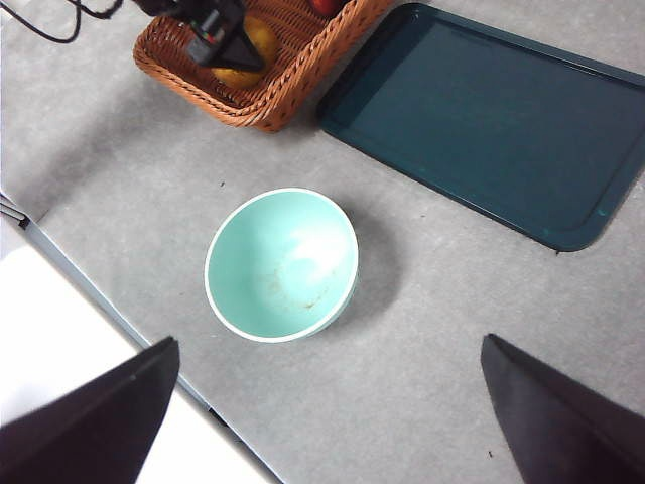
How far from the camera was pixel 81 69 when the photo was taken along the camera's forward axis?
22.55 inches

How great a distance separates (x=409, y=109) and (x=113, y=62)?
15.02 inches

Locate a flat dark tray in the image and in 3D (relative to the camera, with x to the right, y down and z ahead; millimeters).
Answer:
(494, 121), at (140, -102, 389)

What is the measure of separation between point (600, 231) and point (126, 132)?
1.547 ft

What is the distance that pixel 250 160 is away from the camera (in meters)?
0.45

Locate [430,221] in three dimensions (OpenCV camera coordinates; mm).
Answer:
(83, -16, 374)

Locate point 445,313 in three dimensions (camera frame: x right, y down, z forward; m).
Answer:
(0.087, 0.055, 0.343)

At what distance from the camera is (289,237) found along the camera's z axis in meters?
0.39

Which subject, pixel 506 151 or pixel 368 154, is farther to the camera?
pixel 368 154

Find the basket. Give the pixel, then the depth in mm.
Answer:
[272, 91], 389 mm

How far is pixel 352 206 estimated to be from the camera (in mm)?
400

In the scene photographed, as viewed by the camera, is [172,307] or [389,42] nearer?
[172,307]

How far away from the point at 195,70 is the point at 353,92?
0.18 m

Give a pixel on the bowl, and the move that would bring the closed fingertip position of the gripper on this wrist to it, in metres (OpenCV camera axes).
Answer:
[282,264], offset (-0.042, -0.009, 0.269)

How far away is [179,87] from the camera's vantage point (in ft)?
1.39

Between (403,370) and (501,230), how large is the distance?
0.13 metres

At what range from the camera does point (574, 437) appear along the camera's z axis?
82mm

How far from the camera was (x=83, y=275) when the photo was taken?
1.482ft

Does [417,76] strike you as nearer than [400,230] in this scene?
No

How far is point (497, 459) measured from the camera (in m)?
0.30
